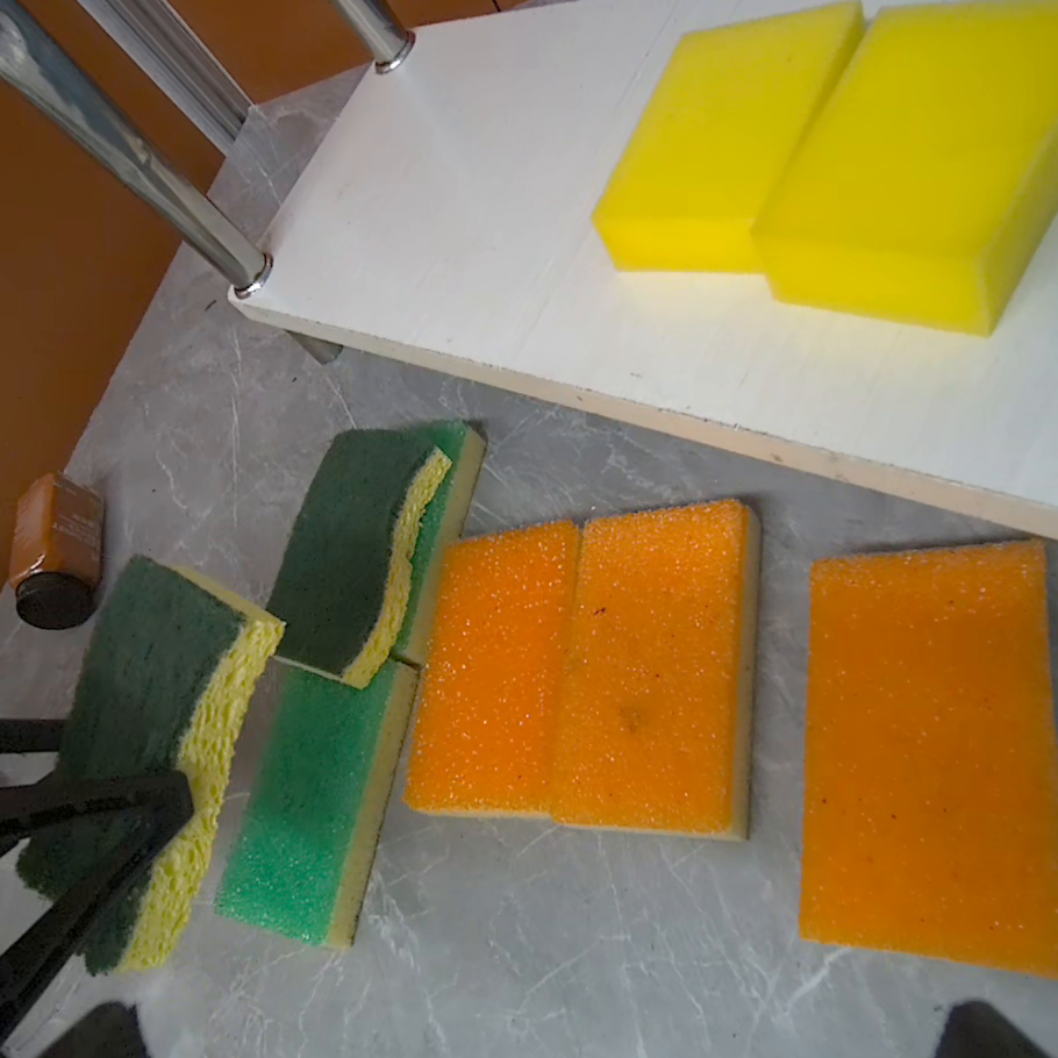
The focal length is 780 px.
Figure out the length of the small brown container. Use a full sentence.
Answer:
The actual length of the small brown container is close to 11.1 cm.
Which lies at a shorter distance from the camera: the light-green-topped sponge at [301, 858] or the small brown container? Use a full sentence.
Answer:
For the light-green-topped sponge at [301, 858] versus the small brown container, closer to the camera is the light-green-topped sponge.
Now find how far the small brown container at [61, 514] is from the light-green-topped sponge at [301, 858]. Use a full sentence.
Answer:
The distance separating the light-green-topped sponge at [301, 858] and the small brown container at [61, 514] is roughly 36.1 cm.
